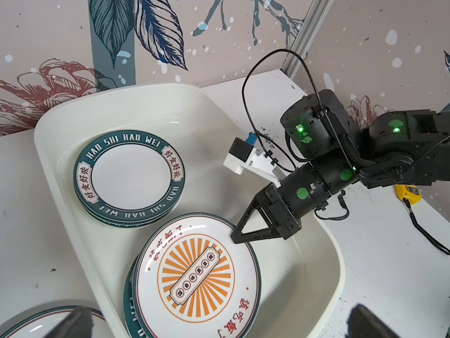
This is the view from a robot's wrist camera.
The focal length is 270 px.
How far in front of the end effector tip, along its axis, is the green-rimmed round white plate located at 195,273? Reply in plain English. -> The approach-axis offset between the TCP and the green-rimmed round white plate located at 195,273 is 22.7 cm.
what sideways move puts the gripper in line with the green-rimmed round white plate located at 195,273? Reply in plain English. -> To be in line with the green-rimmed round white plate located at 195,273, the fingertips should slide 3.5 cm to the left.
